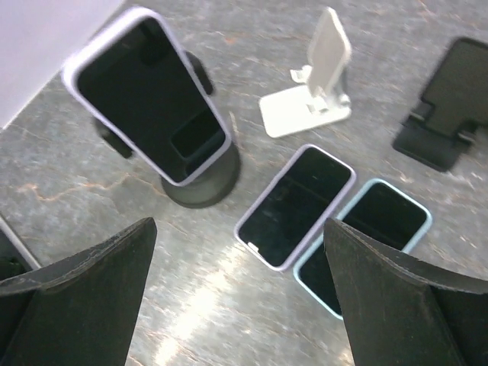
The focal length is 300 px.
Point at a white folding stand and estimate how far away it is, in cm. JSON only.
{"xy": [313, 104], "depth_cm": 35.5}
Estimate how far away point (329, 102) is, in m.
0.383
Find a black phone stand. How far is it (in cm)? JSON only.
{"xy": [210, 187], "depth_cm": 37.8}
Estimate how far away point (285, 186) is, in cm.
36.0
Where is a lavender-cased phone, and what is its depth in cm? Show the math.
Position in the image: (314, 230)
Edge pixels: (256, 255), (336, 157)
Apparent size = √((336 − 256)² + (255 − 157)²) = 127 px
True size ≈ 15.0 cm
Distance from the camera = focal length × true size / apparent size = 300 × 15.0 / 127 = 35.4 cm
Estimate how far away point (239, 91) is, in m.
0.436
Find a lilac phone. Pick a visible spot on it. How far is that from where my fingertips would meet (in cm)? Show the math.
Where the fingertips would meet: pixel (238, 225), depth ≈ 14.9 cm
Lilac phone: pixel (277, 229), depth ≈ 34.5 cm
Forward = object depth − fingertip depth = 34.5 − 14.9 = 19.6 cm
Right of the fingertips ≈ 4.2 cm
Down from the fingertips ≈ 3.2 cm
Total distance = √(forward² + right² + down²) = √(19.6² + 4.2² + 3.2²) = 20.3 cm
